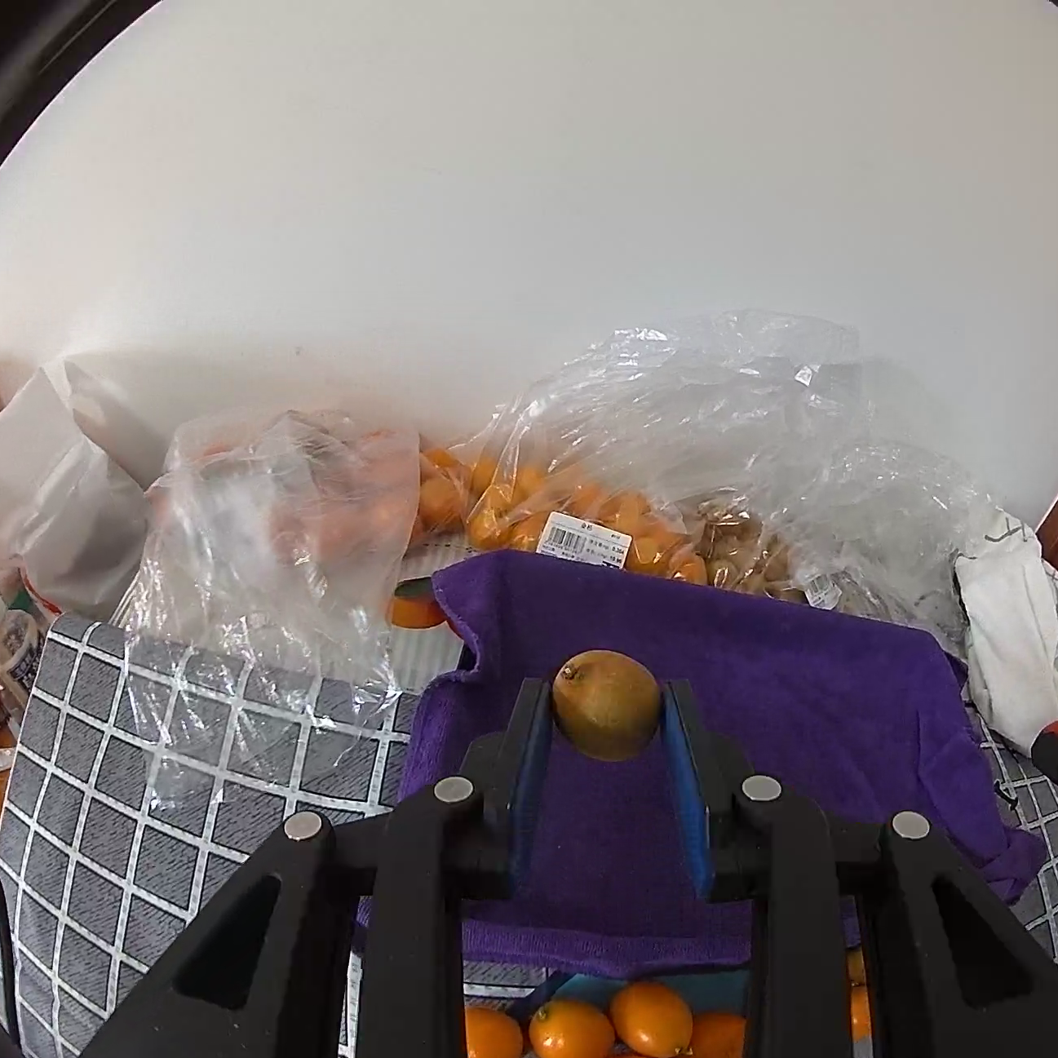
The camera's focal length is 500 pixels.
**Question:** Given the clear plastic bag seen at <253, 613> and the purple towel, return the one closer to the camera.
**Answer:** The clear plastic bag, it seems.

